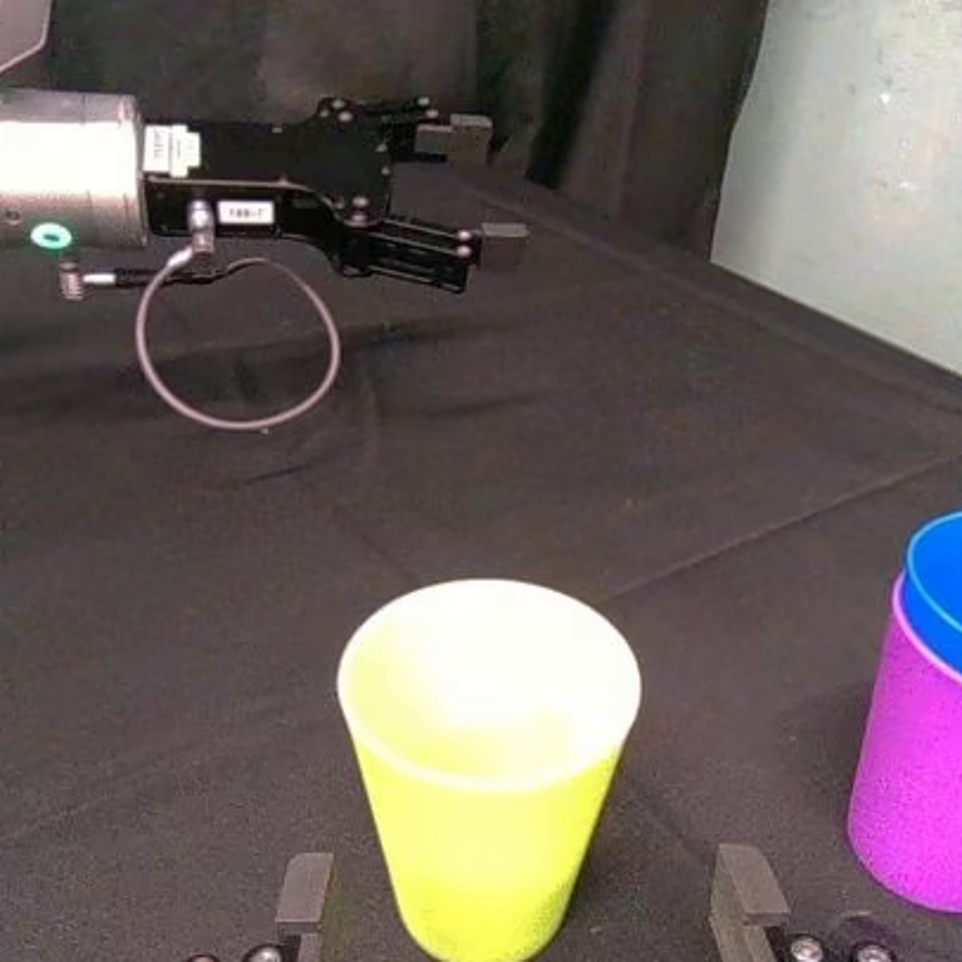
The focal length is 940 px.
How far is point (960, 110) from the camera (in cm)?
73.2
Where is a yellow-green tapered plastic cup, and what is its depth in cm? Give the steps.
Position in the image: (491, 693)
Opposite edges: (459, 581), (557, 927)
Size in pixels = sqrt((557 - 459)**2 + (927 - 581)**2) = 360 px
Actual size ~ 8.7 cm
Distance = focal length * actual size / size in pixels = 940 * 8.7 / 360 = 22.7 cm
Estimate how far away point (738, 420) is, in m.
0.465
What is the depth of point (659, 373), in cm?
50.7
